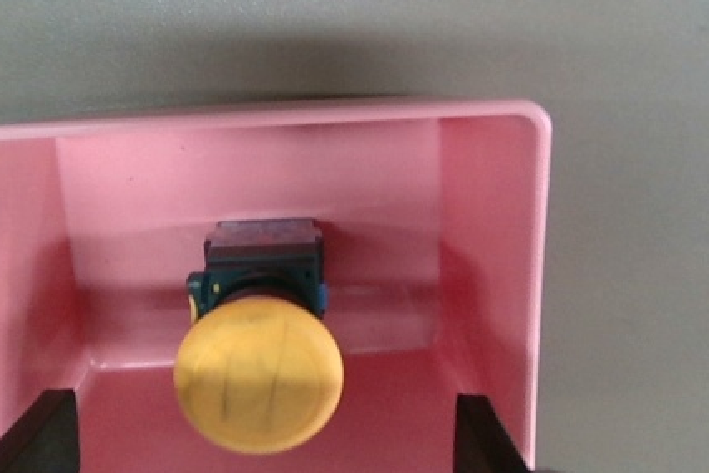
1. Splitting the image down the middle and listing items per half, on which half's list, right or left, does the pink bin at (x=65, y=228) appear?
left
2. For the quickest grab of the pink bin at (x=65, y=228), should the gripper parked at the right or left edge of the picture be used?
left
